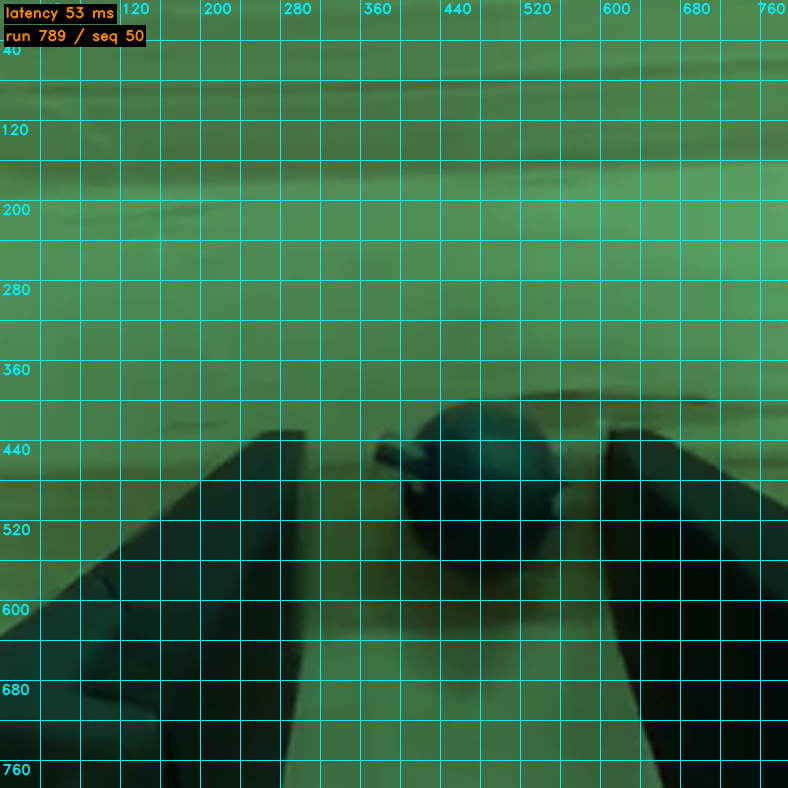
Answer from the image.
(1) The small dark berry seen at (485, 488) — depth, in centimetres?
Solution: 10.3cm
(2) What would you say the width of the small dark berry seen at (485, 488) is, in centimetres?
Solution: 1.5cm
